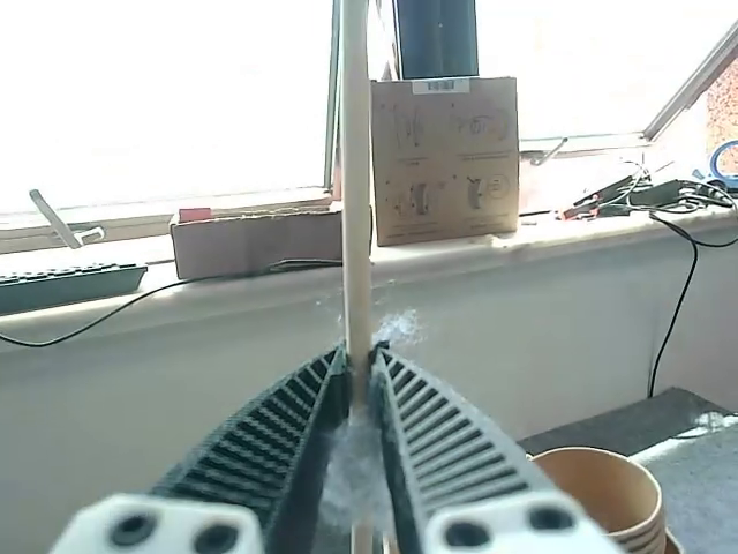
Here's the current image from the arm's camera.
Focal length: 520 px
[request] The cardboard box at (x=444, y=157) is how far from the camera in cm? Leave out the unit.
[reply] 59
[request] Please tell me the depth of pixel (x=491, y=66) as seen from the camera. Give it in cm. Leave out the unit.
[reply] 93
[request] how far away is pixel (x=426, y=299) from the camera in this shot
Give it in cm. Leave out the unit.
[reply] 58
[request] How far away from the viewer does pixel (x=198, y=216) sit in cm? Leave out the unit.
[reply] 48
[request] Pixel (x=503, y=141) is it farther from camera than pixel (x=140, y=519)? Reply YES or NO.
[reply] YES
[request] Estimate how far from the lens pixel (x=36, y=524) is. Give it in cm. Leave out the unit.
[reply] 45
[request] From this vantage point, how far off is pixel (x=57, y=492) in cm? Leave out the unit.
[reply] 46
[request] What's the as-the-crow-flies distance from pixel (x=426, y=299) to the cardboard box at (x=444, y=157) in cm? Leave out the unit.
[reply] 16
